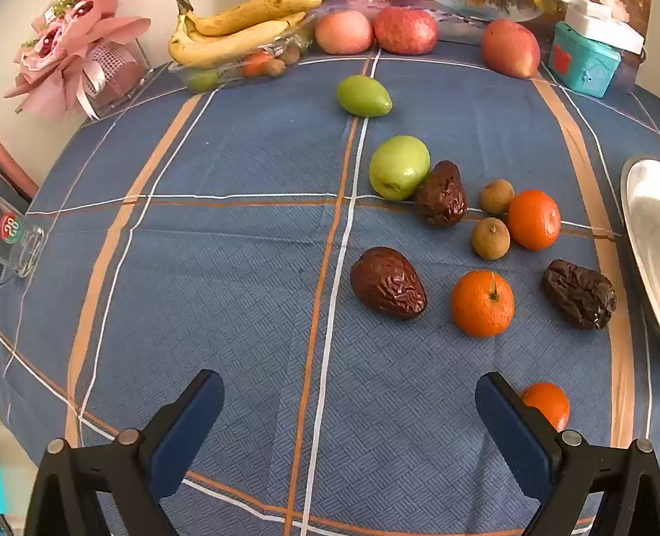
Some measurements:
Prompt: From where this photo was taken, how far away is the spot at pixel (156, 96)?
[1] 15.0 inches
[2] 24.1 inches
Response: [1] 15.0 inches

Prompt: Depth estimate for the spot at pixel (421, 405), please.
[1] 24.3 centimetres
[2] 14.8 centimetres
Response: [2] 14.8 centimetres

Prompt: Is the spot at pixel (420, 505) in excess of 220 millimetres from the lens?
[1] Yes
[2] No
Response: [2] No

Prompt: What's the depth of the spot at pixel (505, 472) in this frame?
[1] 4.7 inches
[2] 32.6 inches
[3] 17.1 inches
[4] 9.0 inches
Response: [1] 4.7 inches

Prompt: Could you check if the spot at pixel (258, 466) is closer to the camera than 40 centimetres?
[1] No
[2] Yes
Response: [2] Yes

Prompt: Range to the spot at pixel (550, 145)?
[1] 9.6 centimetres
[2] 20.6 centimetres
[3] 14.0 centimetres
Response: [2] 20.6 centimetres

